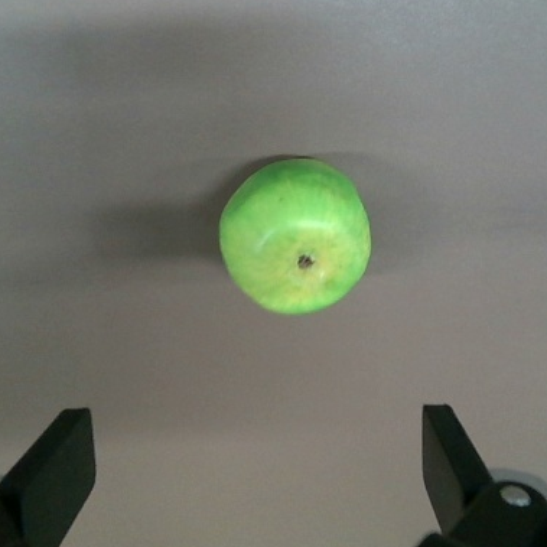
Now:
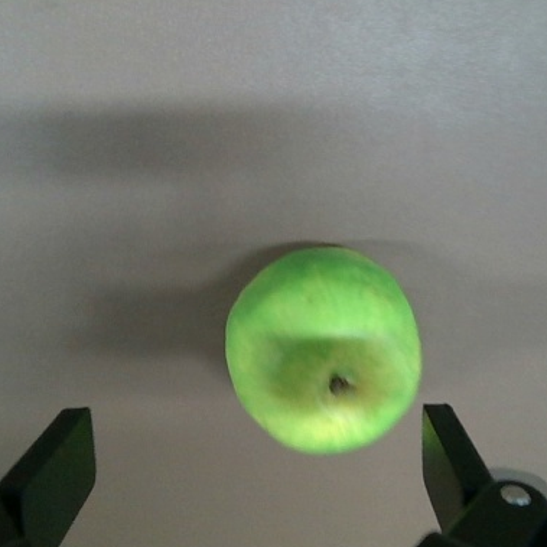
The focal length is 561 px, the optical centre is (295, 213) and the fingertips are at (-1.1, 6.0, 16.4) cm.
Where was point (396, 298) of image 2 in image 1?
[350, 196]
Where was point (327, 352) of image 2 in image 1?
[295, 237]
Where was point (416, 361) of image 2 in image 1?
[365, 243]
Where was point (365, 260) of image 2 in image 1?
[328, 168]
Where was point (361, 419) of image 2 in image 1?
[322, 286]
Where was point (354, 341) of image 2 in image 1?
[315, 229]
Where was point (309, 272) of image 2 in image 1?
[281, 178]
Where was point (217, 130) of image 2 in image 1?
[210, 43]
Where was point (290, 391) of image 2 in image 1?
[269, 267]
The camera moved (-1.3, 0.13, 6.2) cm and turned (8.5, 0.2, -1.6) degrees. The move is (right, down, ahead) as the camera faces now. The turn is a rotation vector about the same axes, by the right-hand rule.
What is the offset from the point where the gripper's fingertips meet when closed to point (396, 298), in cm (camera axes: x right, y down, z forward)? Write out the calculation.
Same point in image 1: (350, 196)
Lens distortion: small
Without the rotation = (350, 196) rotated by (-8.5, -0.2, 1.6) degrees = (348, 281)
Parallax in x = 348 - 396 = -48 px
Pixels from centre = 348 - 295 = 53 px
Depth = (focal length * move right - pixels from centre * move ahead) / parallax = (561 * (-1.3) - 53 * 6.2) / (-48) = (-729.3 - 328.6) / (-48) = -1057.9 / (-48) = 22.0 cm
Right of the camera = (x - centre x) * depth / focal length = (396 - 295) * 22.0 / 561 = 4.0 cm
Down from the camera = (y - centre y) * depth / focal length = (298 - 213) * 22.0 / 561 = 3.3 cm
From the fingertips = (right, down, depth) - fingertips = (4.0, 3.3, 22.0) - (-1.1, 6.0, 16.4) = (5.1, -2.7, 5.6) cm
Is that point where the fingertips would close? no
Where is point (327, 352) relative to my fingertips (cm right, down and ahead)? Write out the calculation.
Same point in image 1: (295, 237)
Lens distortion: small
Without the rotation = (295, 237) rotated by (-8.5, -0.2, 1.6) degrees = (291, 321)
Parallax in x = 291 - 327 = -36 px
Pixels from centre = 291 - 295 = -4 px
Depth = (focal length * move right - pixels from centre * move ahead) / parallax = (561 * (-1.3) - (-4) * 6.2) / (-36) = (-729.3 - (-24.8)) / (-36) = -704.5 / (-36) = 19.6 cm
Right of the camera = (x - centre x) * depth / focal length = (327 - 295) * 19.6 / 561 = 1.1 cm
Down from the camera = (y - centre y) * depth / focal length = (352 - 213) * 19.6 / 561 = 4.9 cm
From the fingertips = (right, down, depth) - fingertips = (1.1, 4.9, 19.6) - (-1.1, 6.0, 16.4) = (2.2, -1.1, 3.2) cm
Is that point where the fingertips would close? no
